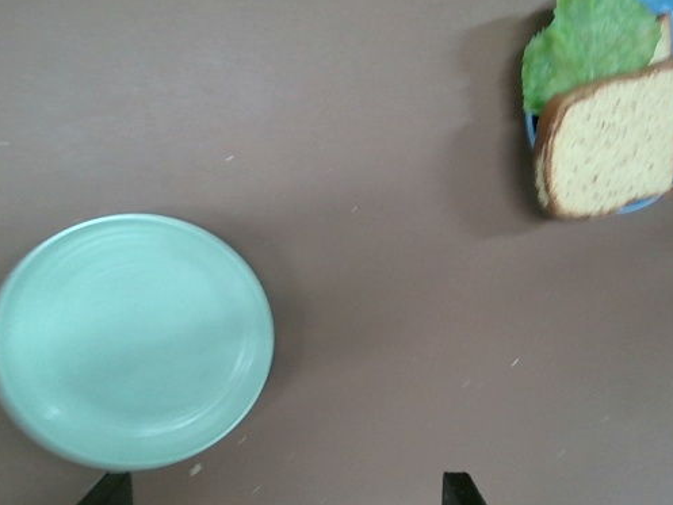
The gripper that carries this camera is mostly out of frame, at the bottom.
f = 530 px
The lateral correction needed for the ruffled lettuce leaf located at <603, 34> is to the right.
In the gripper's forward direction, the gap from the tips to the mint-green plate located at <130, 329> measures 241 millimetres.
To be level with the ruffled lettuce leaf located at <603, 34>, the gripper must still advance 265 millimetres.
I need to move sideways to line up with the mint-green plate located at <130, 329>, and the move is 138 millimetres left.
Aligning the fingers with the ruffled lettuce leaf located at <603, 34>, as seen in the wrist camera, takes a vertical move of 236 millimetres up.
